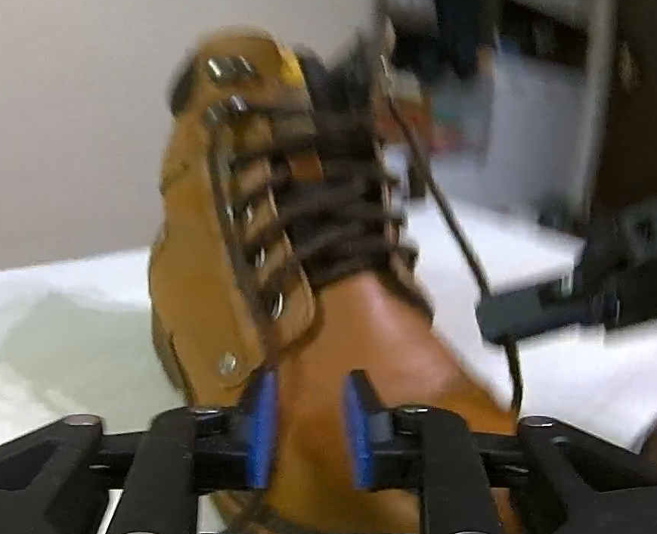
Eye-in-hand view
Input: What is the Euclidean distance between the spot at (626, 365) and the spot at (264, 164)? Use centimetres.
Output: 37.4cm
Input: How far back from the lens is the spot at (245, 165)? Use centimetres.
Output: 23.0cm
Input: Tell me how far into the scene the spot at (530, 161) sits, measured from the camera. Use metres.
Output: 3.023m
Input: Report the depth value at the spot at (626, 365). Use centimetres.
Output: 43.8cm
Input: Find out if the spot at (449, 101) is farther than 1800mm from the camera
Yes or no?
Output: yes
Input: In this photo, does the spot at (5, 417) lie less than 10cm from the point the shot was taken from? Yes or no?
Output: no
